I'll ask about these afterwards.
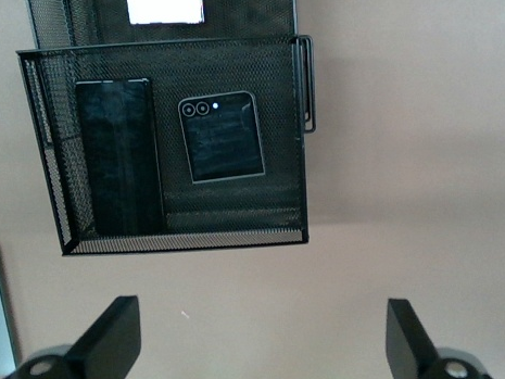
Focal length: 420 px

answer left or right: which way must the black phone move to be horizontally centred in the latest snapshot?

right

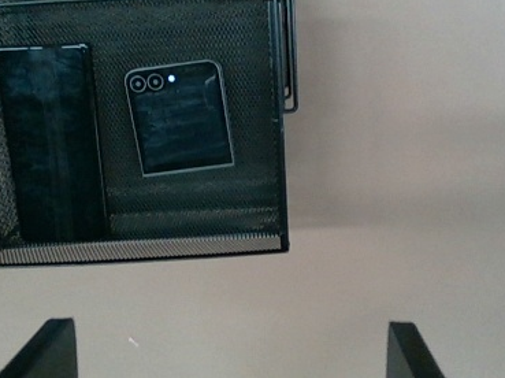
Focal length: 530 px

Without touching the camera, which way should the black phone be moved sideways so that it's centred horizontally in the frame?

right

